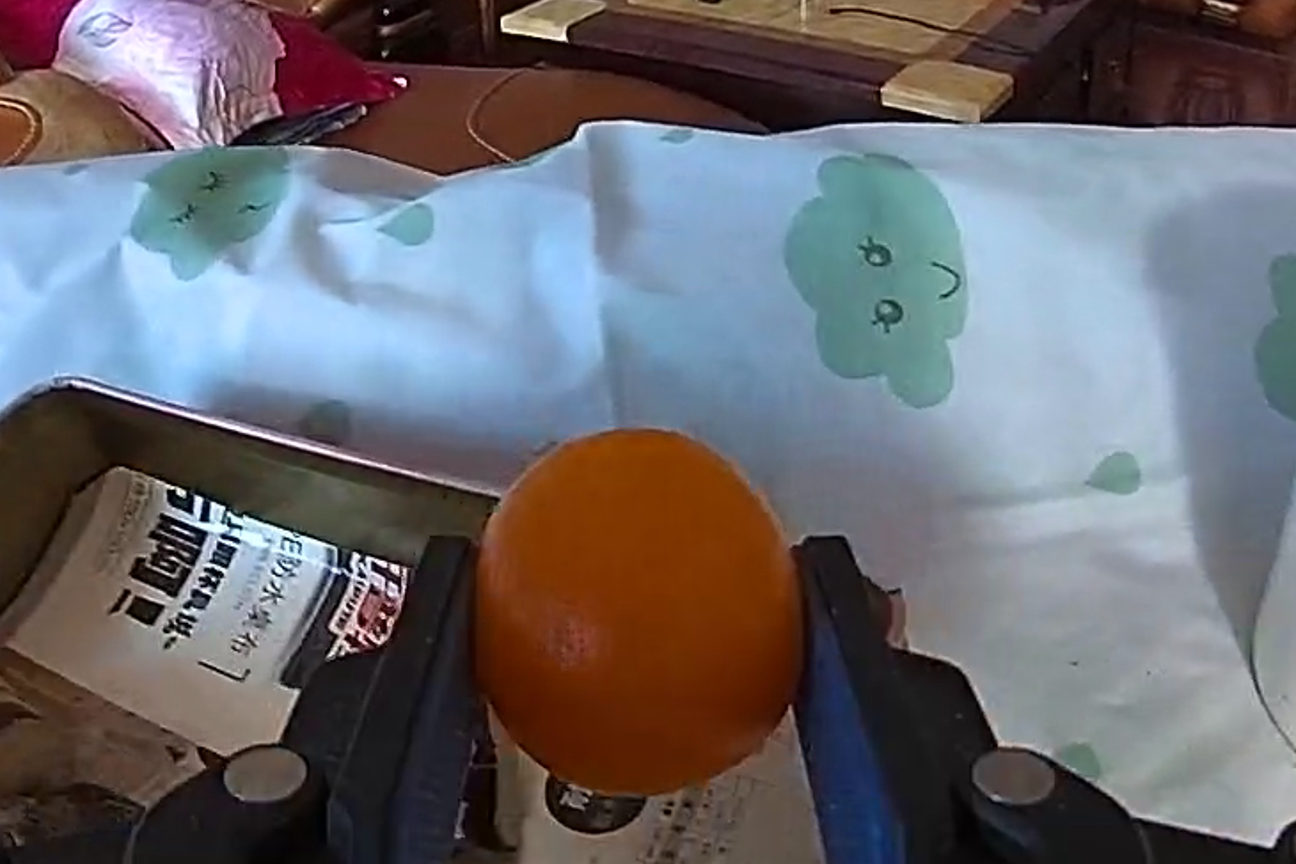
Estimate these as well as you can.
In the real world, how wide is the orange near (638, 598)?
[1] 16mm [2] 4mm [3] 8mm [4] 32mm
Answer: 4
